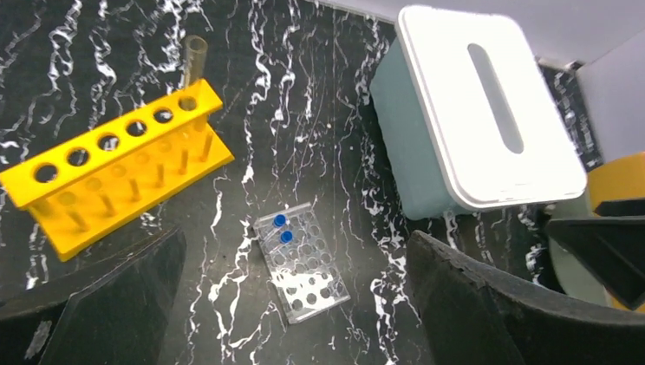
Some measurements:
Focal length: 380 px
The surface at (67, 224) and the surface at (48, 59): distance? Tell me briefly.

approx 24 cm

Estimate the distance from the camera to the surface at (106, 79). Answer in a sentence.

The camera is 49 cm from the surface at (106, 79).

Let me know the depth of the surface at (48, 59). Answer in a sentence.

The depth is 47 cm.

